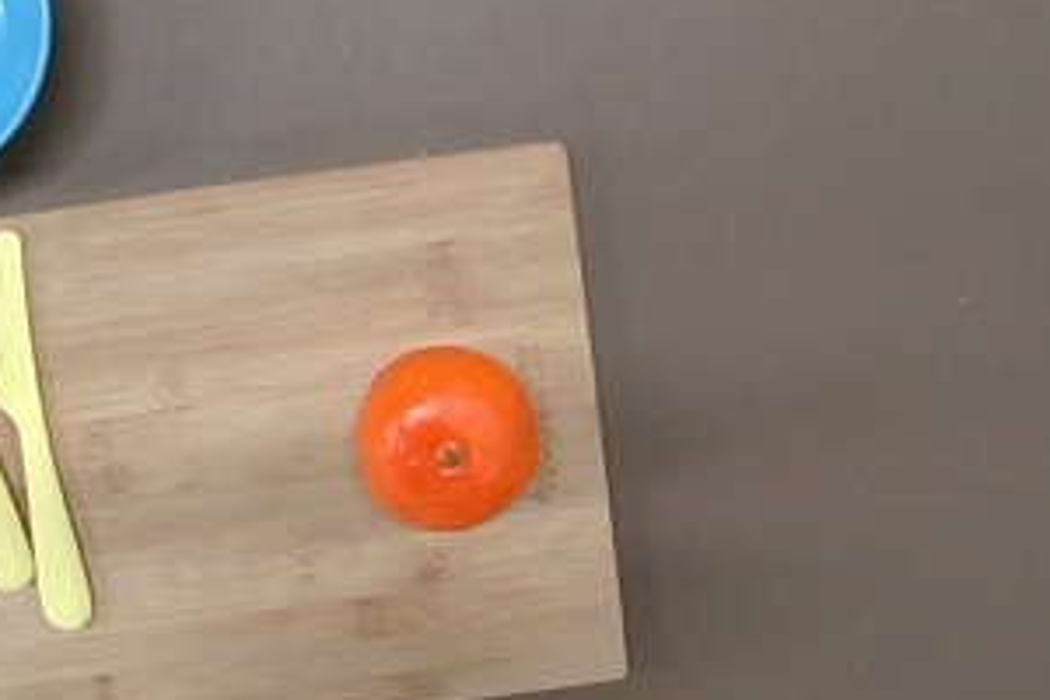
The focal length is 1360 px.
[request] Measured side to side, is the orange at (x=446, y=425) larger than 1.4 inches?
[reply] yes
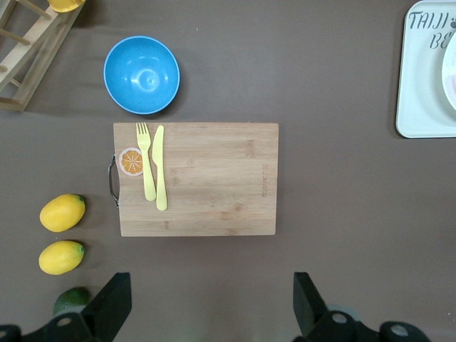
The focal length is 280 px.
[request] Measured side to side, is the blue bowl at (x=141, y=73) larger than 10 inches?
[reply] no
